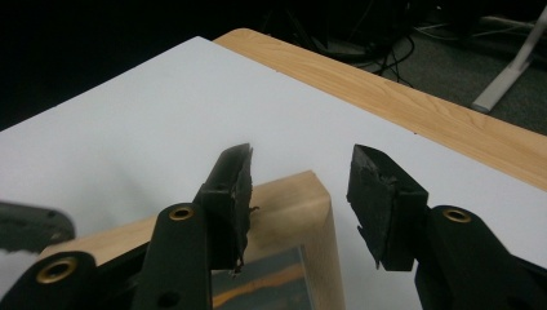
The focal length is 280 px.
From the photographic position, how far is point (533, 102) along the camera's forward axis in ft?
3.780

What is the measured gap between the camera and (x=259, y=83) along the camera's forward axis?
1.247 ft

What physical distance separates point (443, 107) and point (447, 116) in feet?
0.053

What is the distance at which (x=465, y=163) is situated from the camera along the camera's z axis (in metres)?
0.255

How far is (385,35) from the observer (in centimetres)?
155.8

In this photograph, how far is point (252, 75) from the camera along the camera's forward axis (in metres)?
0.396

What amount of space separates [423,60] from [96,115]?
1.553 metres

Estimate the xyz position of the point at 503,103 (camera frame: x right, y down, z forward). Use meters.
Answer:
(0.973, -0.218, 1.168)

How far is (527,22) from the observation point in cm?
139.0

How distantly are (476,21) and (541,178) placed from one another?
162.9 cm

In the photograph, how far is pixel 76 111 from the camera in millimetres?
386

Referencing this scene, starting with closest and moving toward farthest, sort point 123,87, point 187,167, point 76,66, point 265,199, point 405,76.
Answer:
1. point 265,199
2. point 187,167
3. point 123,87
4. point 76,66
5. point 405,76

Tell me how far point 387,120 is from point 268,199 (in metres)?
0.235

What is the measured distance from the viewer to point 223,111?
1.140ft

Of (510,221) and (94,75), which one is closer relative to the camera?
(510,221)

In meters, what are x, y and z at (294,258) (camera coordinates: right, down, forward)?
(0.009, 0.043, 0.116)

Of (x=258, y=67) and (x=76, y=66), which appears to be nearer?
(x=258, y=67)

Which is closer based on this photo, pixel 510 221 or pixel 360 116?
pixel 510 221

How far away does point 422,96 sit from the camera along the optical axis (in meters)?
0.352

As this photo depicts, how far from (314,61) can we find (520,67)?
53.25 inches

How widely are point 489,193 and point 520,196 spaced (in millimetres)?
22

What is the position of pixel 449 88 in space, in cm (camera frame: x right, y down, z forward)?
(81.4, -30.9, 127.7)

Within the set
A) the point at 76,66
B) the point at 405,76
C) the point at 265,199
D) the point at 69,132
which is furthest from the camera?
the point at 405,76
